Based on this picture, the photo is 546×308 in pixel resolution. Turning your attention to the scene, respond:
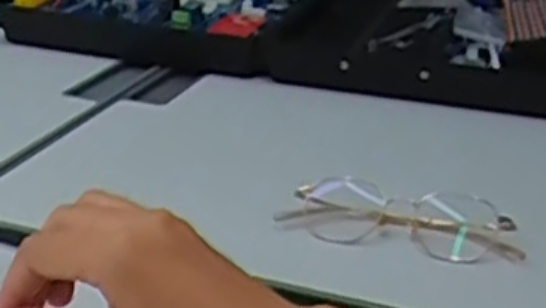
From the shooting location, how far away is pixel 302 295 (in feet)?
1.68

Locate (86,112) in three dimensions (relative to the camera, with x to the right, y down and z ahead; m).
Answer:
(-0.155, -0.034, 0.759)

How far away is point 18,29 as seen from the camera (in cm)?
90.4

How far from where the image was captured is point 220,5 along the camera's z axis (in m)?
0.91

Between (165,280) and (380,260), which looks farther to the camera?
(380,260)

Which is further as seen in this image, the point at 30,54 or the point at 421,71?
the point at 30,54

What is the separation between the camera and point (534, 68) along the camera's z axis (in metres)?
0.76

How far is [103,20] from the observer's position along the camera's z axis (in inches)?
34.15

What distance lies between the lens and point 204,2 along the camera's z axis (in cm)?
90.8

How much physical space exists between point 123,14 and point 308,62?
19.3cm

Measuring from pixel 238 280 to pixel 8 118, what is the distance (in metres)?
0.41

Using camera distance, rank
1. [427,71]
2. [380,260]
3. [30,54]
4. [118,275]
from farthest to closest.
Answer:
1. [30,54]
2. [427,71]
3. [380,260]
4. [118,275]

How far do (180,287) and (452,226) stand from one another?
25.4 centimetres

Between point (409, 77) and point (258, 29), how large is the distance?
0.504 feet

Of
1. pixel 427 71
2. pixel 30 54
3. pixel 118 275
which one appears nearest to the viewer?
pixel 118 275

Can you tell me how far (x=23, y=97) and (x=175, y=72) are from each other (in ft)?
0.52

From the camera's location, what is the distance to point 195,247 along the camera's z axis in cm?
38.4

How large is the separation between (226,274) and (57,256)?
0.230ft

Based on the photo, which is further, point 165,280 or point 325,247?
point 325,247

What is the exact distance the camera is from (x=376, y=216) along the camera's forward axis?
580 millimetres

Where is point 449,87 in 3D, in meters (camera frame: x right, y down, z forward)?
(0.149, -0.056, 0.775)

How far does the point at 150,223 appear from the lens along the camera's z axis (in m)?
0.38

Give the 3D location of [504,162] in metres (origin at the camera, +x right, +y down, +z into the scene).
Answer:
(0.209, 0.007, 0.824)
